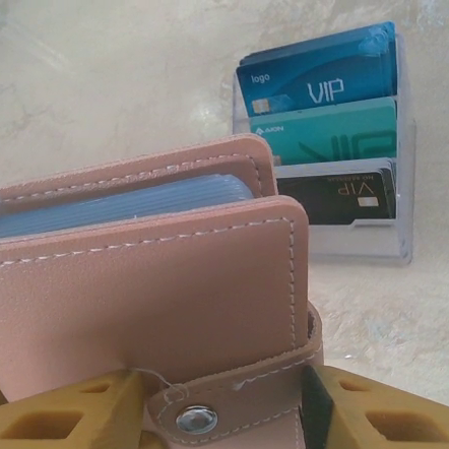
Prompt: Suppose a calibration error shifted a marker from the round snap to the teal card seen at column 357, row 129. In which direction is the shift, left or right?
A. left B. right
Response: B. right

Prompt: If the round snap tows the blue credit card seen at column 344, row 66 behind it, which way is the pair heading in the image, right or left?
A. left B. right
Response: A. left

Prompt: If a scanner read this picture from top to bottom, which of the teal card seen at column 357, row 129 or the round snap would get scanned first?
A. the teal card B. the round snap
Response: A. the teal card

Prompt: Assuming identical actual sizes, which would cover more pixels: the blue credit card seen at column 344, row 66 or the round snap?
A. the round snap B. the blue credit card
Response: A. the round snap

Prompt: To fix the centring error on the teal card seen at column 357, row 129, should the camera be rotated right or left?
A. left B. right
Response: B. right

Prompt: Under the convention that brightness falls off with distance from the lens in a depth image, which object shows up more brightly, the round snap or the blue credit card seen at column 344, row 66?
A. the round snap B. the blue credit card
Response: A. the round snap

